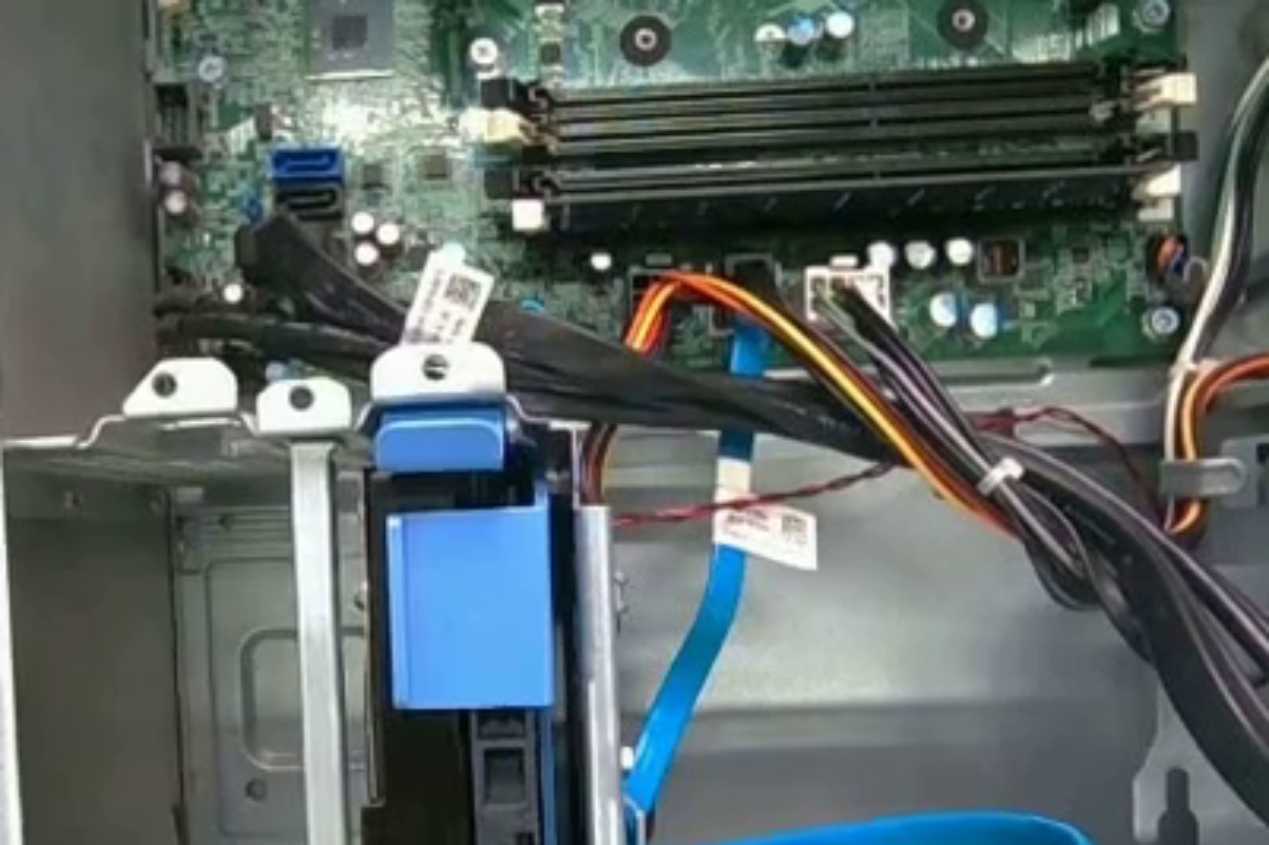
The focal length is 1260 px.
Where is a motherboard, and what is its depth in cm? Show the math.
Location: (590, 36)
Endpoints: (153, 74), (1178, 74)
Size in the image = 1178 - 153 = 1025 px
True size ≈ 23.9 cm
Depth = focal length × true size / size in the image = 1260 × 23.9 / 1025 = 29.4 cm
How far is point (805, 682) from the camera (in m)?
0.32
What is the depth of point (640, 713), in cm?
32.4
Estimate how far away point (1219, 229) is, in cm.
29.0
